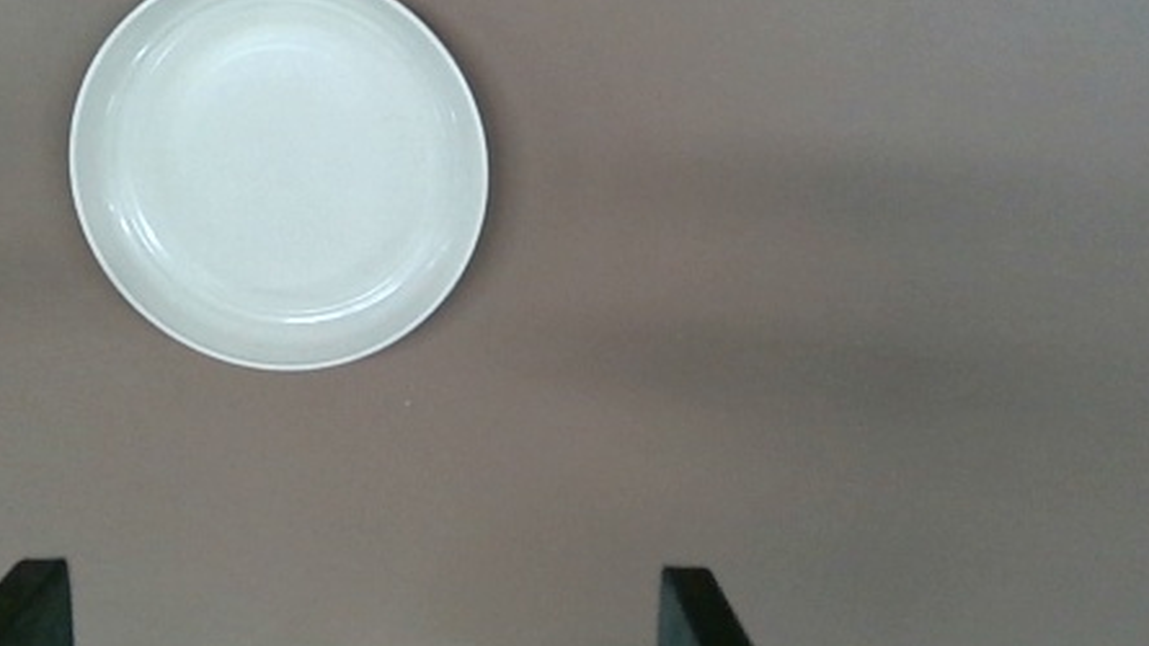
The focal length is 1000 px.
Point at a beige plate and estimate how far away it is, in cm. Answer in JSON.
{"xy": [280, 164], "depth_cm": 48.9}
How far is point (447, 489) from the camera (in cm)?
54.1
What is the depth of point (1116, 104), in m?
0.475
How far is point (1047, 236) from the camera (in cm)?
49.3
